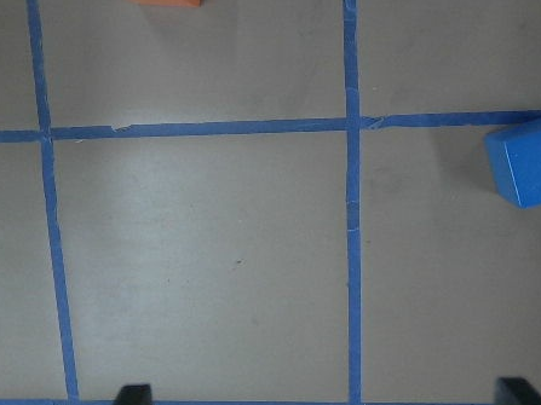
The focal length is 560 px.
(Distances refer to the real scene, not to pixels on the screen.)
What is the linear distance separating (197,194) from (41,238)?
13.8cm

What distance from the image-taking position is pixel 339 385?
18.60 inches

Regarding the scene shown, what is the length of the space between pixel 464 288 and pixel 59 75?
0.36m

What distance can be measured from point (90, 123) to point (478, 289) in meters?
0.33

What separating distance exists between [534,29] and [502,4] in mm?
29

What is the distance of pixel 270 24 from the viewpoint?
41.8 centimetres

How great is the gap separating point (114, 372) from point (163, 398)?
0.05 meters

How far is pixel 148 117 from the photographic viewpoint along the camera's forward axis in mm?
441

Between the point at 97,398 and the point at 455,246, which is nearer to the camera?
the point at 455,246

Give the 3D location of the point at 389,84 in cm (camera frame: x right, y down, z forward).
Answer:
(8.9, -8.9, 41.9)

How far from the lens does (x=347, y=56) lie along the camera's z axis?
41.7 cm

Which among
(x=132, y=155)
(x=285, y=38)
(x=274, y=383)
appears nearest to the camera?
(x=285, y=38)

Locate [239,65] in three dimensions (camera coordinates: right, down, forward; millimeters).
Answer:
(-24, -104, 427)

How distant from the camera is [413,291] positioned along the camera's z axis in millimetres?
450

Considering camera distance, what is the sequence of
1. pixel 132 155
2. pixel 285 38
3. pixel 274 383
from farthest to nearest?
pixel 274 383 > pixel 132 155 > pixel 285 38

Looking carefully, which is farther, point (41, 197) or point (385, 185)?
point (41, 197)

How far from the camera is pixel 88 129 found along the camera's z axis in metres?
0.45

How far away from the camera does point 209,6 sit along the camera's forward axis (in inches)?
16.52

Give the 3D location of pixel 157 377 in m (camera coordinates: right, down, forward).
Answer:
(-0.096, 0.150, 0.487)

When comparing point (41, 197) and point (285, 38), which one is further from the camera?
point (41, 197)

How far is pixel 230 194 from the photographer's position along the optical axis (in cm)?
44.8

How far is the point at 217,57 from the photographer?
0.43 metres

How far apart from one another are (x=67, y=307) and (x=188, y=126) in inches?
7.42
